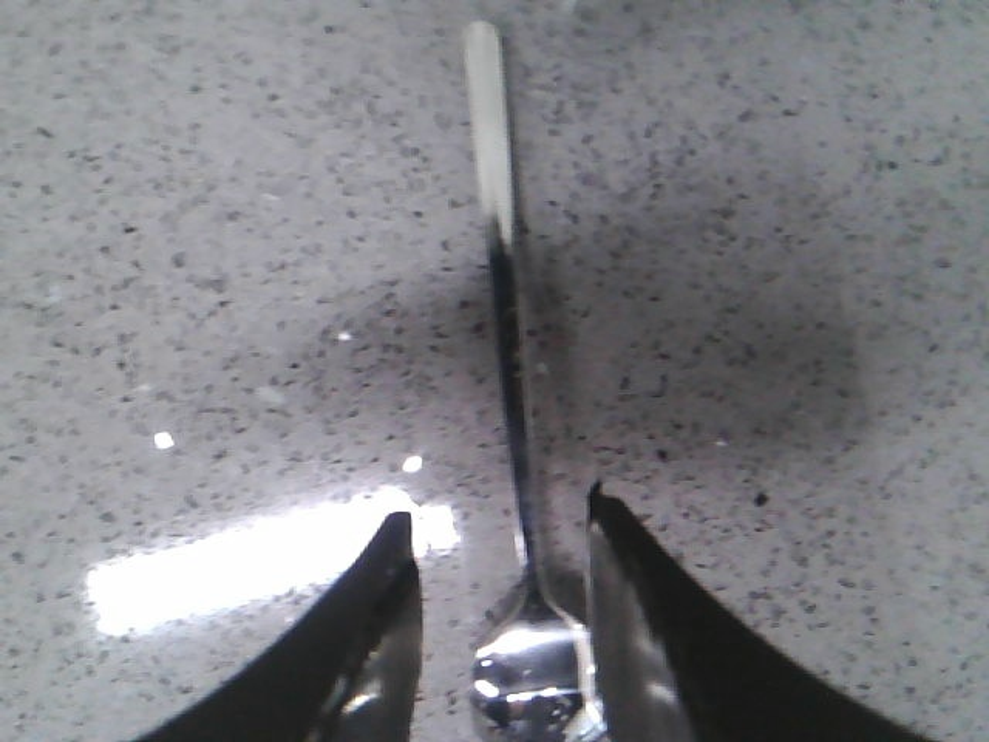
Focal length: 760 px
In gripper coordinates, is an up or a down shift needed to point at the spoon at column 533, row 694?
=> down
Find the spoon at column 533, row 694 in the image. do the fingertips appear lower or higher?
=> higher
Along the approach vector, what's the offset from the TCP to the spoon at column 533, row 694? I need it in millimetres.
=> 53 millimetres
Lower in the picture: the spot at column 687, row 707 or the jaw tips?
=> the spot at column 687, row 707
